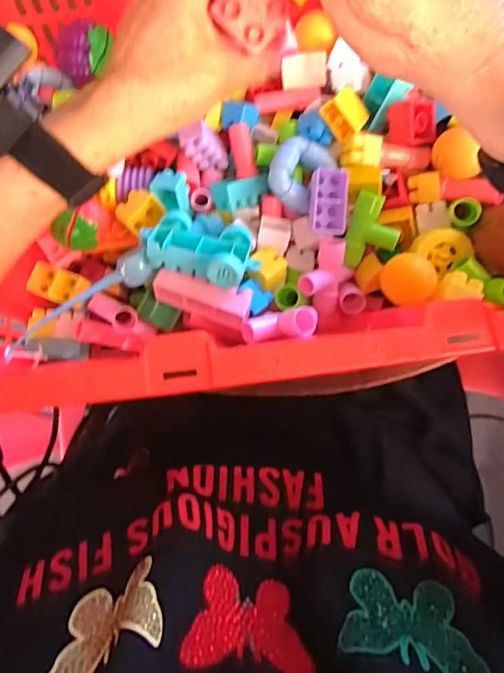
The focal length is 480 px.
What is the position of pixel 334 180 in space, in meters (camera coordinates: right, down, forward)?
(0.062, -0.121, 0.363)

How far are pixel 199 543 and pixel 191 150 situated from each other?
0.874 feet

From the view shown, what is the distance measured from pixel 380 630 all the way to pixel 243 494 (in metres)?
0.088

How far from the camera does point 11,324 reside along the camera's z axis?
14.90 inches

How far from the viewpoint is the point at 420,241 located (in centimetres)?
36.9

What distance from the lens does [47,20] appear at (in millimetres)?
360

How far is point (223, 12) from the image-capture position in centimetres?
20.4

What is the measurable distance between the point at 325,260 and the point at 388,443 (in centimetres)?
15.9

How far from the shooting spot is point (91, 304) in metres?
0.370

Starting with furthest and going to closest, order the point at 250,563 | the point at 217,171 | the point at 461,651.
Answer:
the point at 217,171, the point at 250,563, the point at 461,651

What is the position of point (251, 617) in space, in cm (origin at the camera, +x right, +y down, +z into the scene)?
(-0.2, 12.2, 24.7)

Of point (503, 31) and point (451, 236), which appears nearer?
point (503, 31)

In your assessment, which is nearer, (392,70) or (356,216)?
(392,70)

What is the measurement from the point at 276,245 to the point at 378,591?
0.726ft

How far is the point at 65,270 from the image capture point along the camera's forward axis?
374mm

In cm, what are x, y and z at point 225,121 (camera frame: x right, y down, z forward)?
(-2.2, -18.1, 37.9)

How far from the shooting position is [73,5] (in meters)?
0.352

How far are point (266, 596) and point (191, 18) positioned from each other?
27.7cm

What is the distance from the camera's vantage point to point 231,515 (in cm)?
28.1

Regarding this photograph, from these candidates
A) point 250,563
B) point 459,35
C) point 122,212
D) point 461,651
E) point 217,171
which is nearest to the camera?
point 459,35

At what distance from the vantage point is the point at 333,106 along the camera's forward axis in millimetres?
351

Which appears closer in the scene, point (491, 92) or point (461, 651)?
point (491, 92)

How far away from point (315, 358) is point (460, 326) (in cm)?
8.1
